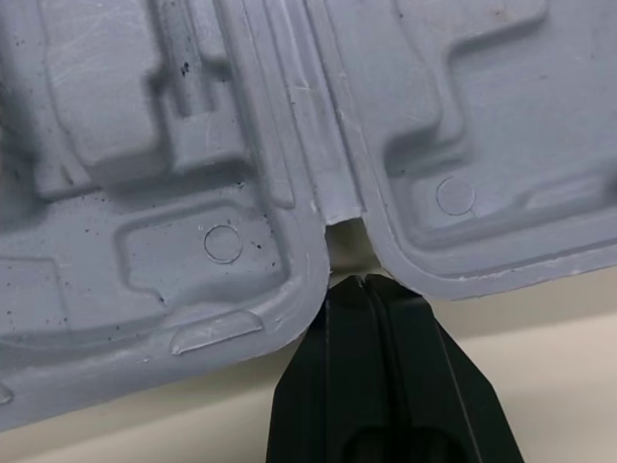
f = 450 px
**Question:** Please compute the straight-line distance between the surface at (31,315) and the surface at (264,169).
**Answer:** 5.7 cm

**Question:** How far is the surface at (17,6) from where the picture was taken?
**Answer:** 9.6 cm

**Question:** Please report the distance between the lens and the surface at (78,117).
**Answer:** 8.8 cm

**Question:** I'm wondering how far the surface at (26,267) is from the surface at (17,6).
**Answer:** 5.4 cm

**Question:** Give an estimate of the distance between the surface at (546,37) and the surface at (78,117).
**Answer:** 10.0 cm

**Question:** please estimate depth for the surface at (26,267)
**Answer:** 9.7 cm

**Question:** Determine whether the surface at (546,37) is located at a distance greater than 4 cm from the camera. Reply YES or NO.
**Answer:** YES

